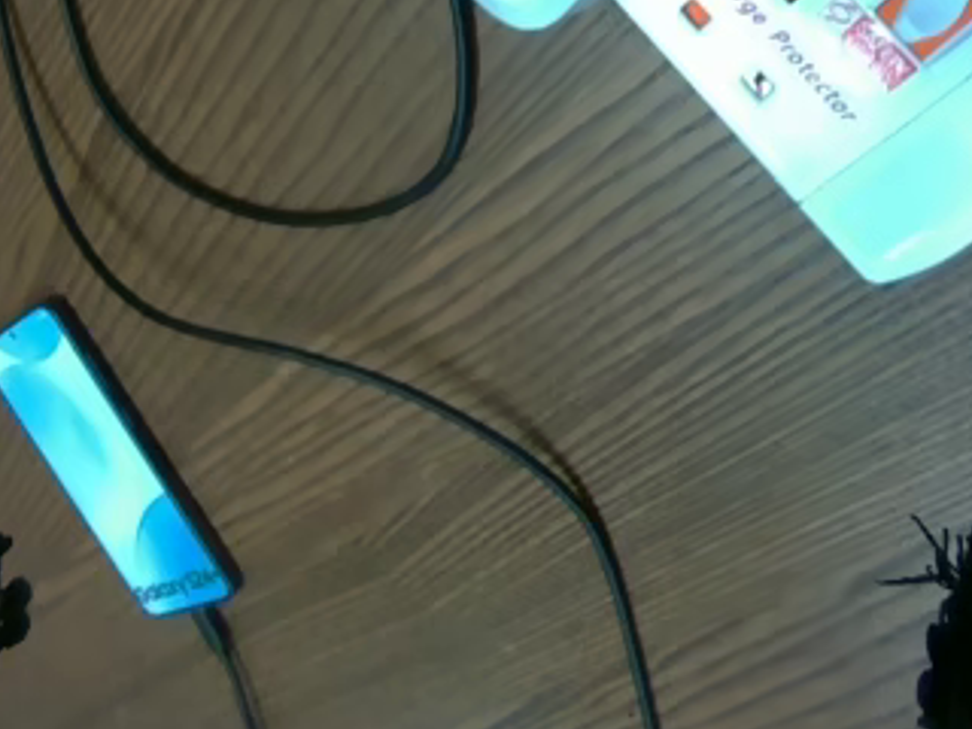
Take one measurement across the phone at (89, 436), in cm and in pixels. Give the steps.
Physical size ≈ 15.5 cm
Opposite edges: (17, 322), (199, 607)
Size in the image = sqrt((199 - 17)^2 + (607 - 322)^2) = 338 px
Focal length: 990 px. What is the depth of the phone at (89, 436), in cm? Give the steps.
Depth = focal length * physical size / size in the image = 990 * 15.5 / 338 = 45.4 cm
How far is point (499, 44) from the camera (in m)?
0.29
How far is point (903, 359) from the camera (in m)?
0.27
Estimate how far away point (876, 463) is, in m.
0.29
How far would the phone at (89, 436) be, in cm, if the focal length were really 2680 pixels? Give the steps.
Depth = focal length * physical size / size in the image = 2680 * 15.5 / 338 = 122.9 cm
